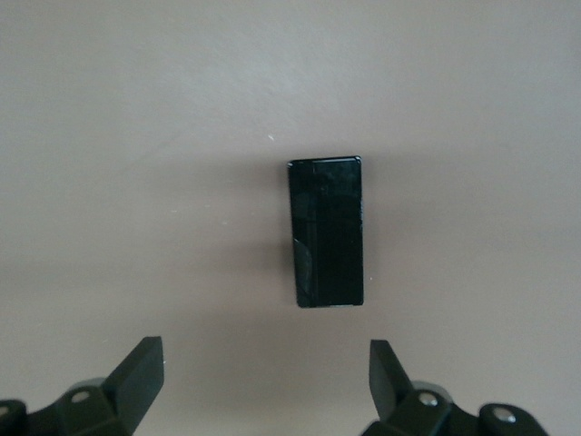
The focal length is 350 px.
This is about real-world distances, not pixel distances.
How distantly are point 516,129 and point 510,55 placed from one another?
6.8 centimetres

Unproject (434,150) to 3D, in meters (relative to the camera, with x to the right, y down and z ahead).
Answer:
(0.139, -0.068, 0.345)

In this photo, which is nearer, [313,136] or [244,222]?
[313,136]

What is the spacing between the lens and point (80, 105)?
328mm

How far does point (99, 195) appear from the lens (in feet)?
1.152

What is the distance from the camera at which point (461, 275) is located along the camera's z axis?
380 mm

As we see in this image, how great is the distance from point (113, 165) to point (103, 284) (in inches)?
5.14

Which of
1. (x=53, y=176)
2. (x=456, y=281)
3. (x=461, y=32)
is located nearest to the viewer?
(x=461, y=32)

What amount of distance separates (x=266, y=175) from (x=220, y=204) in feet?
0.183

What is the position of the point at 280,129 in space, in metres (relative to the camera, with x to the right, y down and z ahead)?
(-0.011, -0.086, 0.338)

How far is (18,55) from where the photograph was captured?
12.45 inches

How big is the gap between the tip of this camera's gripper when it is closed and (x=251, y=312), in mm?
231

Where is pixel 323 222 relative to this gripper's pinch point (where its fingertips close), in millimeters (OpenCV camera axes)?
(42, -57, 189)

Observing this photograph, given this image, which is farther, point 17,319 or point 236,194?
point 17,319

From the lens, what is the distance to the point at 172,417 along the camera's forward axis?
1.385ft

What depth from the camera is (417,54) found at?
32.1 centimetres

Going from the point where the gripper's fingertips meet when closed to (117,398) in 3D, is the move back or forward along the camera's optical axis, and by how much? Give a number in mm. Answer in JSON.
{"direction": "back", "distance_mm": 51}

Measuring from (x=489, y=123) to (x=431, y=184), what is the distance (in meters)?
0.079

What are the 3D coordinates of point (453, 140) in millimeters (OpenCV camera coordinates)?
(157, -77, 342)

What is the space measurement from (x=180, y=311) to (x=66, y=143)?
205 millimetres

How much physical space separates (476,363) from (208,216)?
0.351 metres

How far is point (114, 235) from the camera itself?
0.362 meters

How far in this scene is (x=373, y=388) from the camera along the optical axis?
139 millimetres

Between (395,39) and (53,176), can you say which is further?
(53,176)

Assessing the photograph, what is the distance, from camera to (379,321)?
0.393 m

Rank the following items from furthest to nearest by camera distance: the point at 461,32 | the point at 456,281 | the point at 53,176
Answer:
the point at 456,281 > the point at 53,176 > the point at 461,32

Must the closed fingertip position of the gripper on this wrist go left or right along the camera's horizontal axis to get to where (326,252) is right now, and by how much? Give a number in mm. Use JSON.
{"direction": "right", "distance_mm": 45}
